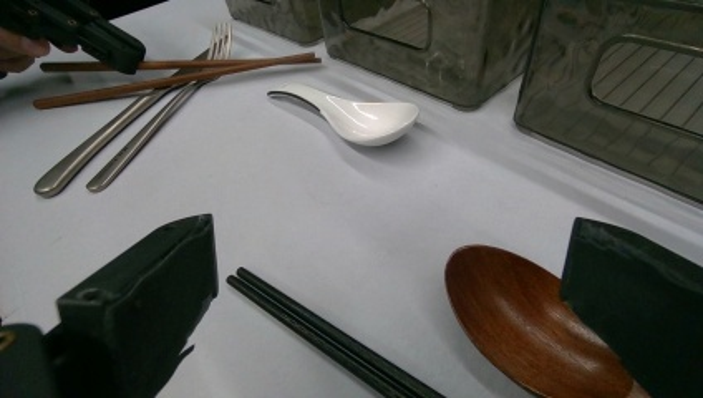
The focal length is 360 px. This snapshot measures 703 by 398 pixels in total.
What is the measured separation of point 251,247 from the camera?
17.7 cm

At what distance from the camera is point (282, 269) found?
166 mm

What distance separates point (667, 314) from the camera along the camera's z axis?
63mm

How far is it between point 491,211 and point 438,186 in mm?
30

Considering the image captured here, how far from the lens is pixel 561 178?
17.9cm

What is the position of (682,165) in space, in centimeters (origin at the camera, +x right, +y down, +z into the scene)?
(14.2, -1.5, 15.4)

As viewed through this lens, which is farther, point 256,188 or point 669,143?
point 256,188

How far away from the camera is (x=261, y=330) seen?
0.147 metres

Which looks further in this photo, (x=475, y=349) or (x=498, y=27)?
(x=498, y=27)

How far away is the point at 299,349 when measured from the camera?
0.139 metres

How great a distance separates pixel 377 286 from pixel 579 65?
135mm

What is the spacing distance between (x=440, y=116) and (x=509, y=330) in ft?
0.465

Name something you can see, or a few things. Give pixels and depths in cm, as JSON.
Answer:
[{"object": "wooden spoon", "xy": [531, 324], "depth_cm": 12.6}, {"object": "black chopsticks", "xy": [324, 337], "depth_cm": 14.0}]

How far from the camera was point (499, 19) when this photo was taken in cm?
19.5

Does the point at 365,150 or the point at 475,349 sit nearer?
the point at 475,349

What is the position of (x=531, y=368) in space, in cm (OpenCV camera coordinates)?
(5.9, 5.6, 11.7)

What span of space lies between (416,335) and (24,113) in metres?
0.382

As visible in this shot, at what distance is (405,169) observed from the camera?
0.655ft
